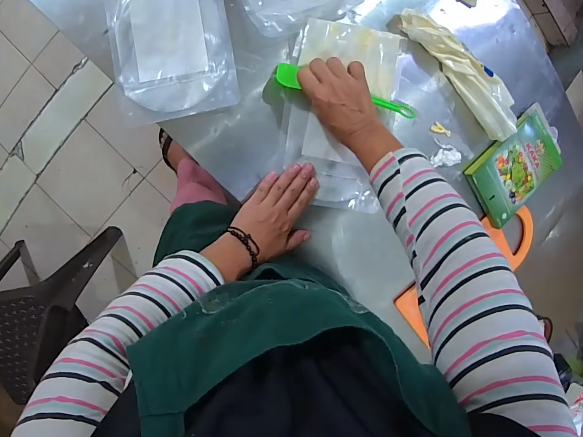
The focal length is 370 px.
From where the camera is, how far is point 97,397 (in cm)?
21.2

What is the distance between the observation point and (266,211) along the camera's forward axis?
477 millimetres

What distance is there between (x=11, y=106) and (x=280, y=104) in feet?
3.491

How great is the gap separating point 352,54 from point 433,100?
15.2cm

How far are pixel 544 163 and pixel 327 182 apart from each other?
1.314ft

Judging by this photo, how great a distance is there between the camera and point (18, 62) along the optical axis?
916 mm

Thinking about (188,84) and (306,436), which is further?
(188,84)

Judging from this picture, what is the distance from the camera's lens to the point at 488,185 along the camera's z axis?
0.535m

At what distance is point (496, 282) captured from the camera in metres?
0.274

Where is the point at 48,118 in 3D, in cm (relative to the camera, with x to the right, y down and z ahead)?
(-79.7, -33.0, 100.7)

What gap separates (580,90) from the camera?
101.2 centimetres

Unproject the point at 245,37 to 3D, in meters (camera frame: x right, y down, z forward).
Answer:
(-0.056, -0.231, 0.432)

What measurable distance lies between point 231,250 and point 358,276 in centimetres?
21.6

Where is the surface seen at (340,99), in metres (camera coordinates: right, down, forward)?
(0.059, -0.139, 0.422)

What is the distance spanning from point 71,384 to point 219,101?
0.359 metres

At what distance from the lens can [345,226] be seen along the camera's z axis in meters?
0.545

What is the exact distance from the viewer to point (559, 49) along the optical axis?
4.132 feet

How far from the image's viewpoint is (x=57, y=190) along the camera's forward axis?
3.566 ft

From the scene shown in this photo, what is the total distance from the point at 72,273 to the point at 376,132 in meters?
0.925
